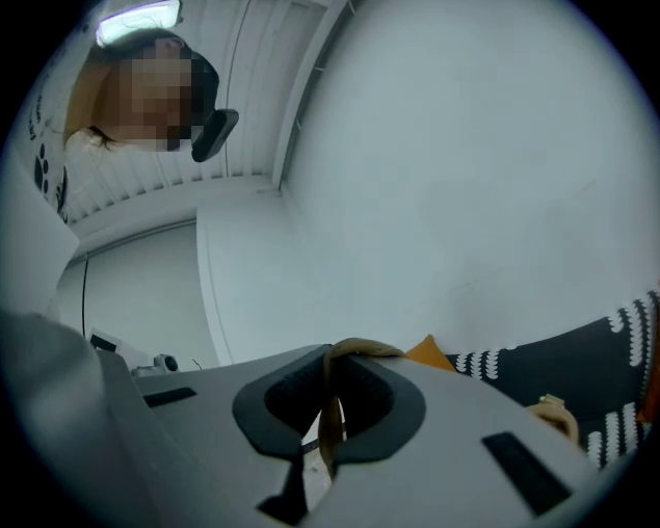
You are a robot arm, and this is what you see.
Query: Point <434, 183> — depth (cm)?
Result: It's roughly 54.6 cm from the lens.
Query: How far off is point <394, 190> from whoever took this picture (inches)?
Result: I'd say 28.4 in.
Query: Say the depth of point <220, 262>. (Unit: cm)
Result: Roughly 131.2 cm.
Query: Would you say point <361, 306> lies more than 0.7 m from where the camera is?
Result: Yes.
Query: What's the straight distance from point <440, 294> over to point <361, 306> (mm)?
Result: Around 568 mm, point to point.
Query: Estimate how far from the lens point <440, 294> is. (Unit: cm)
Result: The camera is 62.1 cm from point <440, 294>.
